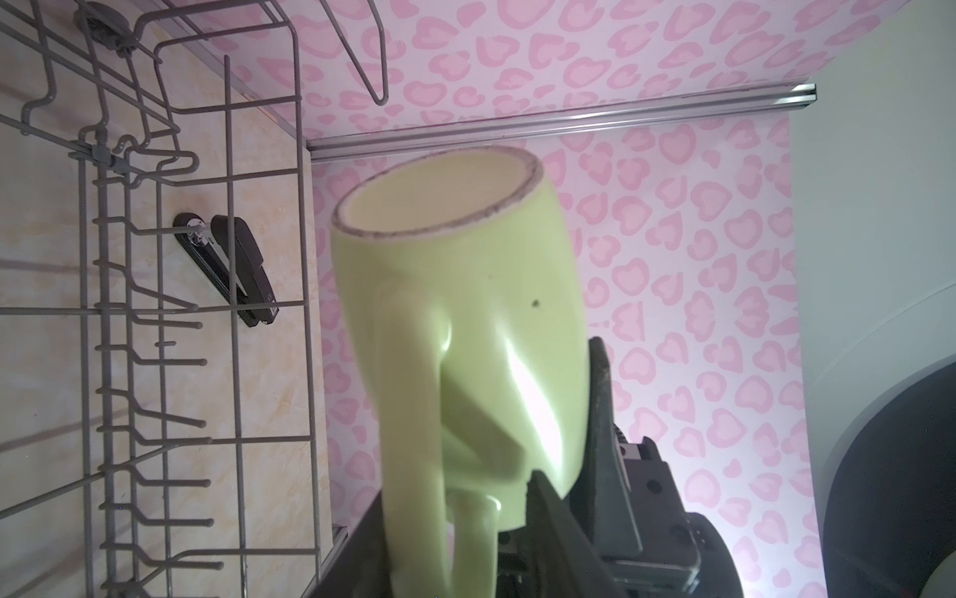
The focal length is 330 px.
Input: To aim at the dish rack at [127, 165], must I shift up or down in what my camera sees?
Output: up
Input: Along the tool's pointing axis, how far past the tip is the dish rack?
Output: 23.0 cm
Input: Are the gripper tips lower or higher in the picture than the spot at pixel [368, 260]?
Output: lower
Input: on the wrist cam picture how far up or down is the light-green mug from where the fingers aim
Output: up by 6.0 cm
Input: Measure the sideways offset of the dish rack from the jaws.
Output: left by 27.0 cm
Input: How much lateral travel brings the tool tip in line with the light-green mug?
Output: left by 0.1 cm
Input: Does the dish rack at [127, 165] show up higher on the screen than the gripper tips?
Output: yes
